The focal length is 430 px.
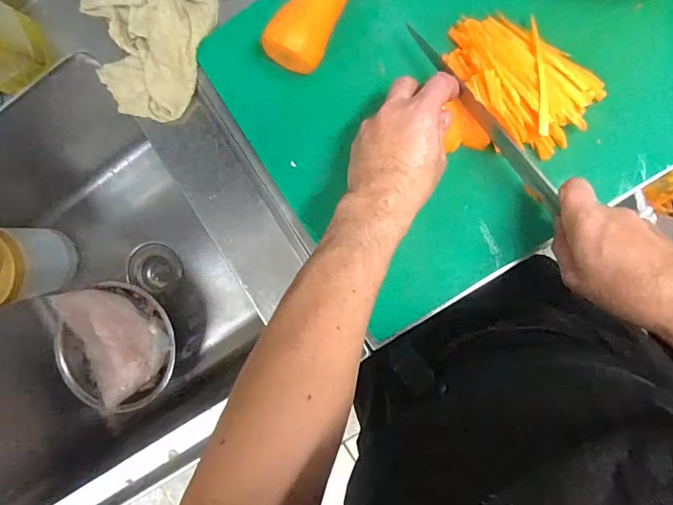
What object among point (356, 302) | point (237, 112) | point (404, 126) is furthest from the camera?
point (237, 112)

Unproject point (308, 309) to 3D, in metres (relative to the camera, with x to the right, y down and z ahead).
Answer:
(-0.018, 0.036, 0.282)

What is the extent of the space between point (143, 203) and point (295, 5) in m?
0.610

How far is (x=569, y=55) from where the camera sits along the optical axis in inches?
16.38

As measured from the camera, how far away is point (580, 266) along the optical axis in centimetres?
34.3

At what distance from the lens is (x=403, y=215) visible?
0.335 m

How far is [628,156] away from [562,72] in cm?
10.5

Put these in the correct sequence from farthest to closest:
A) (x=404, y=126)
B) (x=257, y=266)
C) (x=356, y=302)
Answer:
(x=257, y=266) → (x=404, y=126) → (x=356, y=302)

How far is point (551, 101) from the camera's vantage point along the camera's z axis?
15.70 inches

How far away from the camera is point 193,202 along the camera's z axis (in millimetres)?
516

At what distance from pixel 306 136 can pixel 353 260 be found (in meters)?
0.197

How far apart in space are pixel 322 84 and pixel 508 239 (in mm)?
247

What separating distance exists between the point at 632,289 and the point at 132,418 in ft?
2.774

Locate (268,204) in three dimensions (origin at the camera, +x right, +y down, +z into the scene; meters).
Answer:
(-0.080, -0.057, 0.495)

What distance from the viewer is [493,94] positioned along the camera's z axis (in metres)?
0.400

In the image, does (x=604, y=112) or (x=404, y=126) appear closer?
(x=404, y=126)

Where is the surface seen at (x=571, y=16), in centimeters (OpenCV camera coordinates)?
(23.5, -23.8, 42.1)

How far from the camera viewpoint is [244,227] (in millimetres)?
507

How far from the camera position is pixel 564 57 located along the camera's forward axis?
407mm

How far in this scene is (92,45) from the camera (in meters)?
0.559

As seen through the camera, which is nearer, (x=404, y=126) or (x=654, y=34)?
(x=404, y=126)

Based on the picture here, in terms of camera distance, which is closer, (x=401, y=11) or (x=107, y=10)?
(x=401, y=11)

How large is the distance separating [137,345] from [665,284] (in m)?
0.756
